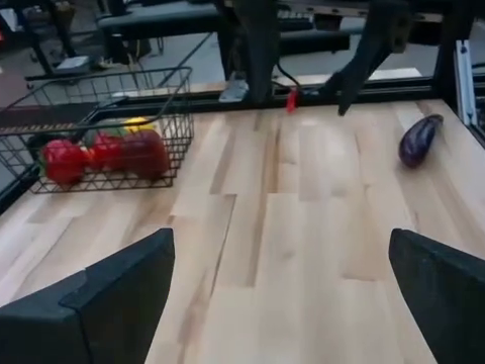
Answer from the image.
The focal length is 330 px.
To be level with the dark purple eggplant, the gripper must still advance 14in.
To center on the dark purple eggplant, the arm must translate right.
